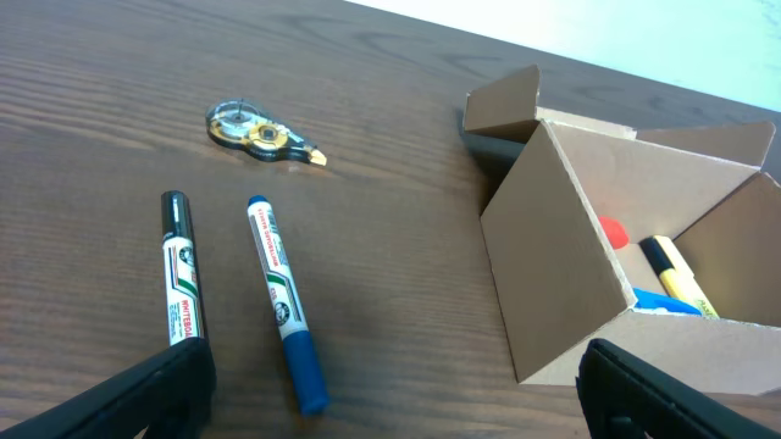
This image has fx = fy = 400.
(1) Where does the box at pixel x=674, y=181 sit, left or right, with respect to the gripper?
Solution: right
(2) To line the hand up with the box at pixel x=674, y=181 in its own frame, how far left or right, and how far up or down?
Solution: right: 21.3 cm; down: 3.2 cm
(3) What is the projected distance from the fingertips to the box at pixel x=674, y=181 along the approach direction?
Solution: approx. 21.1 cm
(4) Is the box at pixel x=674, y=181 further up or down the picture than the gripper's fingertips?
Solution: up
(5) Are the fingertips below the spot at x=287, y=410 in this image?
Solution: no
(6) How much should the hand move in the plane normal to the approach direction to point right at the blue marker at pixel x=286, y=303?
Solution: left: 5.8 cm; down: 6.3 cm
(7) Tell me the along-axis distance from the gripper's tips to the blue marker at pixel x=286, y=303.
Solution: approx. 10.3 cm
